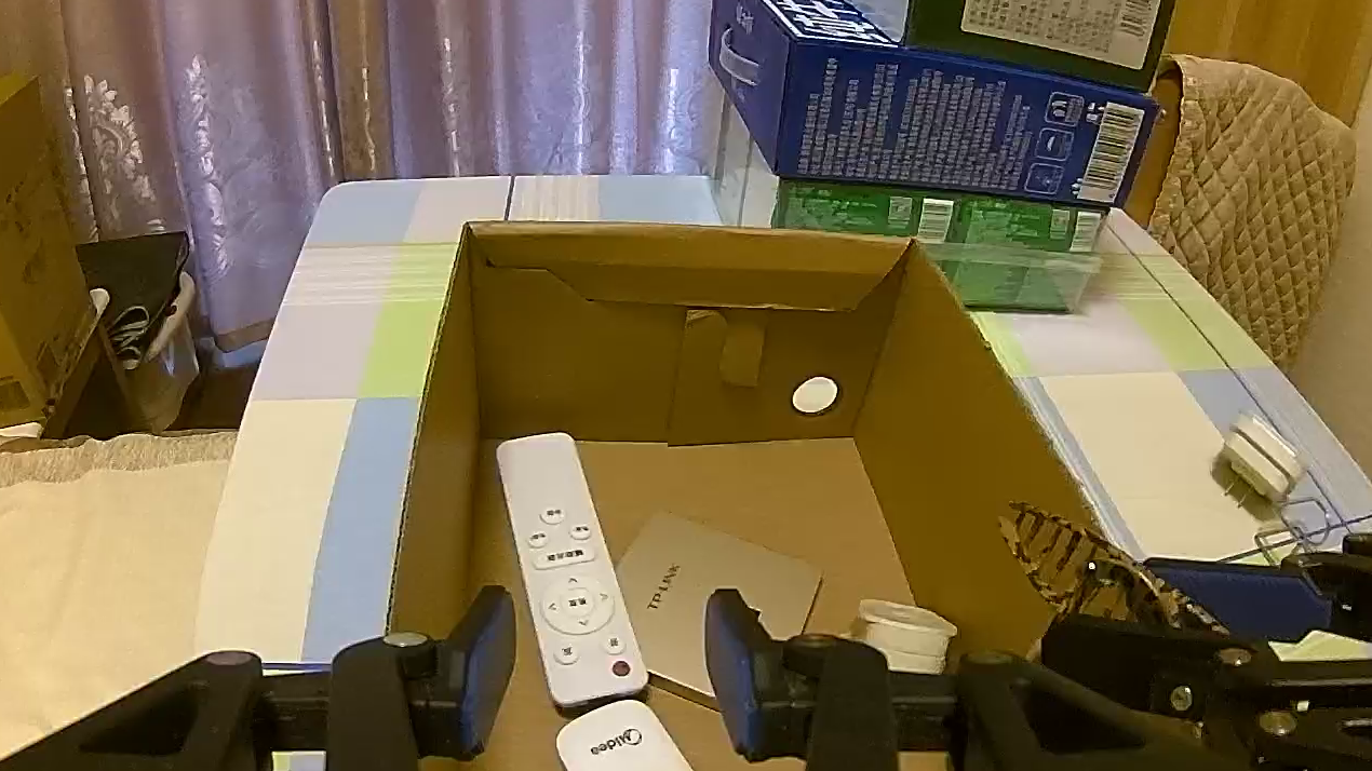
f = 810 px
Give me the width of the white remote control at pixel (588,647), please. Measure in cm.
3.8
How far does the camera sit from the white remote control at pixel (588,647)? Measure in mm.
314
